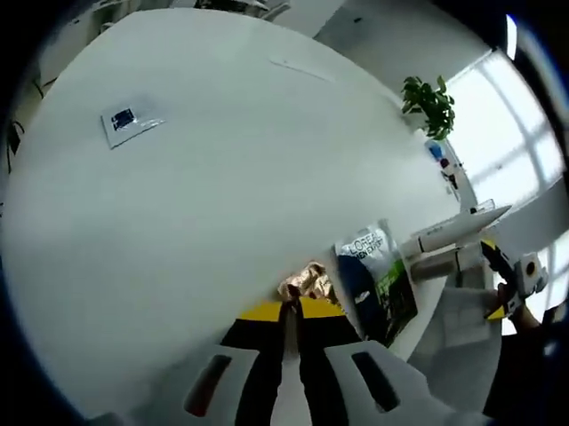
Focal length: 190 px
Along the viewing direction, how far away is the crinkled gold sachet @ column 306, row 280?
Around 139 millimeters

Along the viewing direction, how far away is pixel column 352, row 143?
Around 288 millimeters

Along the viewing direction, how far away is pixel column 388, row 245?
Around 220 millimeters

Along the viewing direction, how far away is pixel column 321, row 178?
Around 209 millimeters

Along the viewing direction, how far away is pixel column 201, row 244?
Around 122 millimeters

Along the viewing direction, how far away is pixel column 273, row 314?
Around 86 millimeters

